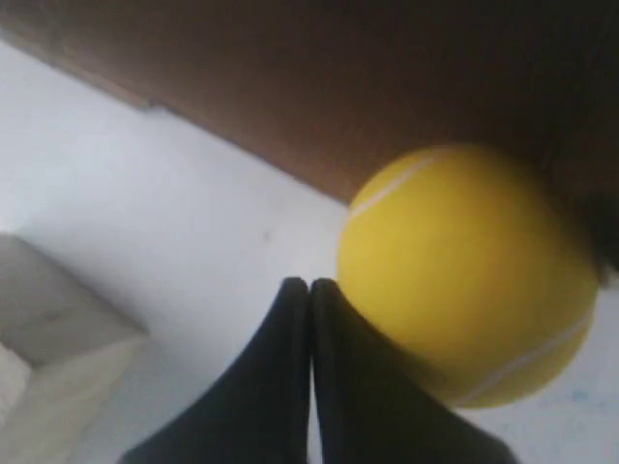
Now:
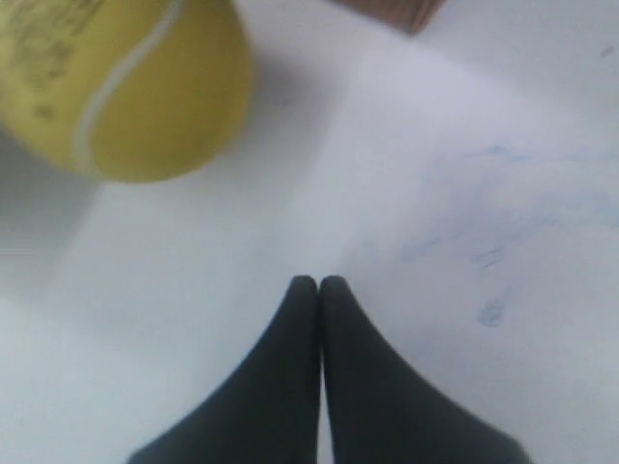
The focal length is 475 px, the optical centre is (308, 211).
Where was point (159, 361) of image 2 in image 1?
out of view
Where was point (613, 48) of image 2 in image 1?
out of view
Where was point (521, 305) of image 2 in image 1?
out of view
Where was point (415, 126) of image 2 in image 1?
hidden
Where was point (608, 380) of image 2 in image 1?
out of view
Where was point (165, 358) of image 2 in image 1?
out of view
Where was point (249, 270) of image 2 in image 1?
out of view
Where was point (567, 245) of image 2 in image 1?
out of view
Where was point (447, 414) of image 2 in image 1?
on the gripper
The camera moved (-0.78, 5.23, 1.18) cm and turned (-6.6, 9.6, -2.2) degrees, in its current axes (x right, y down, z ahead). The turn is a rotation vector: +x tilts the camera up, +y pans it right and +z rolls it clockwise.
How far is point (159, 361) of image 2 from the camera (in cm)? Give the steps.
Same point in image 1: out of view, so can't triangulate
Estimated depth ≈ 13.4 cm
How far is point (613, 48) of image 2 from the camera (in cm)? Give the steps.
Same point in image 1: out of view, so can't triangulate
Estimated depth ≈ 15.5 cm
